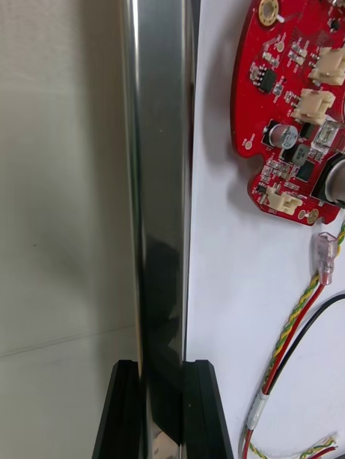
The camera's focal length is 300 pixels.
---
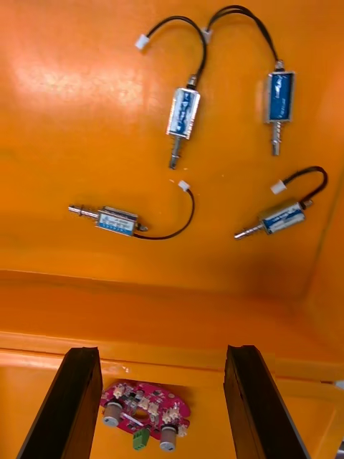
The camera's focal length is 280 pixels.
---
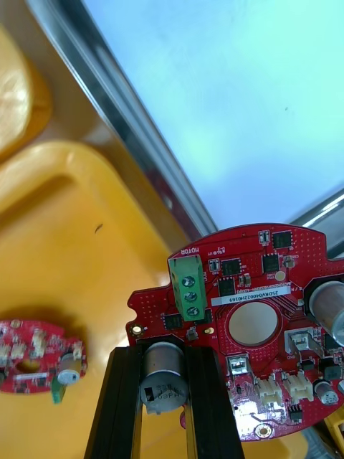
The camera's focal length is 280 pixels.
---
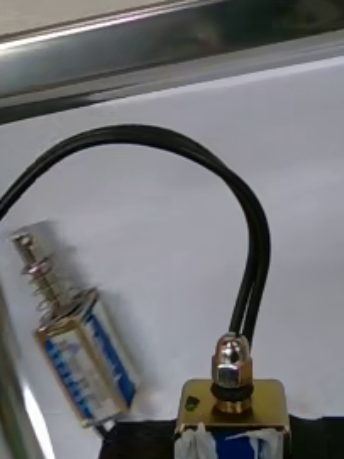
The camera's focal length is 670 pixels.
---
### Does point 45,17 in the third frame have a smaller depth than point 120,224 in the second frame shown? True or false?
True

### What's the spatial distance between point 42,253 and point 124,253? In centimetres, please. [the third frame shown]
5.9

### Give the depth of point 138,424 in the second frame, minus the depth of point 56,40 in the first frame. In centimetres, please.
20.8

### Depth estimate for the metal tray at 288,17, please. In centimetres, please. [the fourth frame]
12.7

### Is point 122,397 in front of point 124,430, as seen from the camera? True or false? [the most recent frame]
False

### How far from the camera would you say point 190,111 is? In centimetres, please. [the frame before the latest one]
18.2

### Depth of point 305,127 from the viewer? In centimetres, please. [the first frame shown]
10.8

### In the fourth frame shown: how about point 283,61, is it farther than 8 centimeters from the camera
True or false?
True

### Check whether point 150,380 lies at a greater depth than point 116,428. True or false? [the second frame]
False

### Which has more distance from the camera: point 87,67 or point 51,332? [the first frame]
point 51,332

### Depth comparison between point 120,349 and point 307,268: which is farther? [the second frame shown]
point 307,268

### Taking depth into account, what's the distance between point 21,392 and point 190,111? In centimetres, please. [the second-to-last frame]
26.3

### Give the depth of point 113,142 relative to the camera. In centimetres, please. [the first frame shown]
9.8

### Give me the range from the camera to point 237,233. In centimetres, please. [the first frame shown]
13.1

